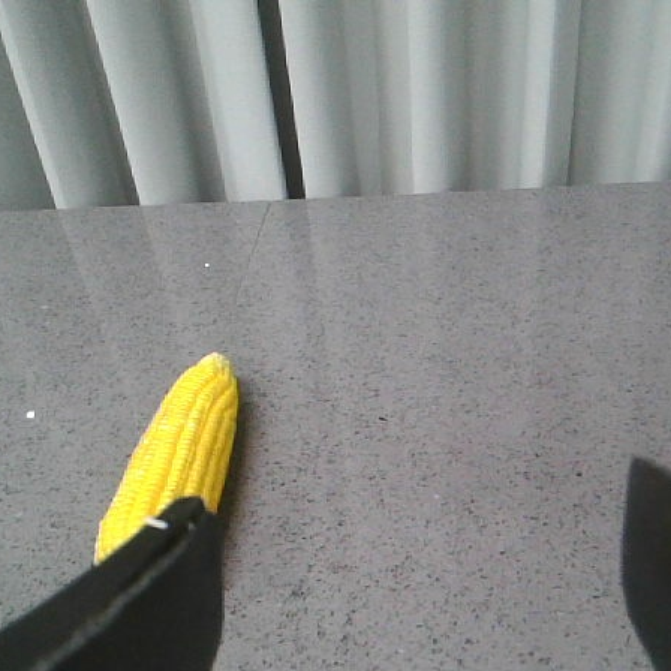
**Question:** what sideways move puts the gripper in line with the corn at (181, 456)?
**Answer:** Left 0.122 m.

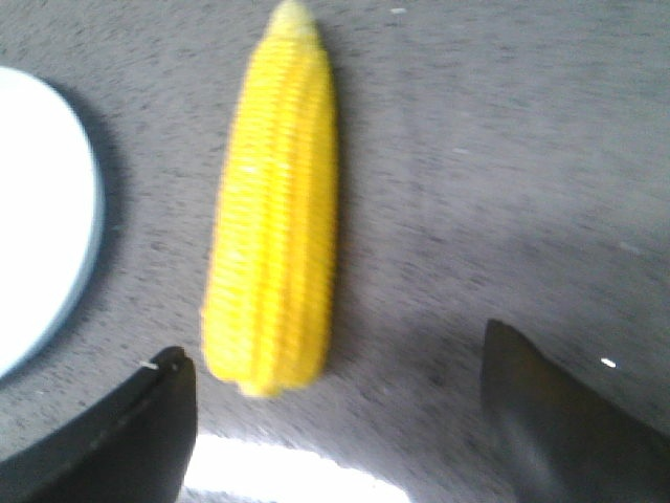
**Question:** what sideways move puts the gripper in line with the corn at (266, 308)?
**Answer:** Left 0.028 m.

